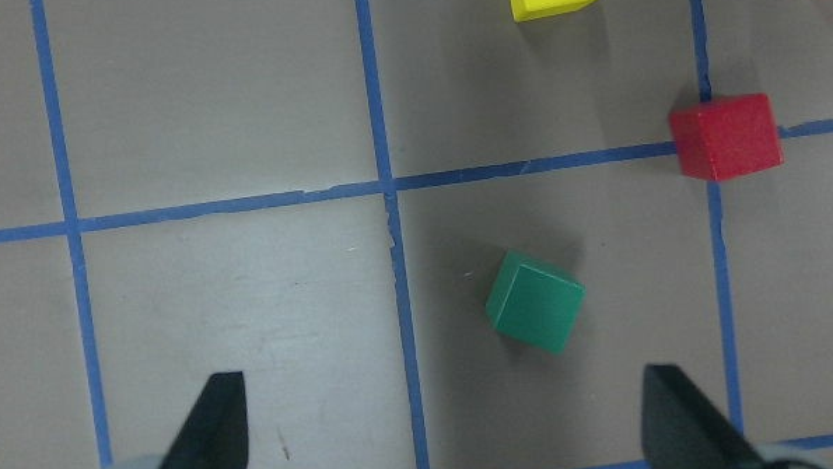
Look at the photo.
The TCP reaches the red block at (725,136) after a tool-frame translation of 20.9 cm right, 3.5 cm up and 27.7 cm forward.
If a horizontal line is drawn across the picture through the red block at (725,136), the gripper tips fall below it.
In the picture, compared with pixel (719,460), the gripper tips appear higher.
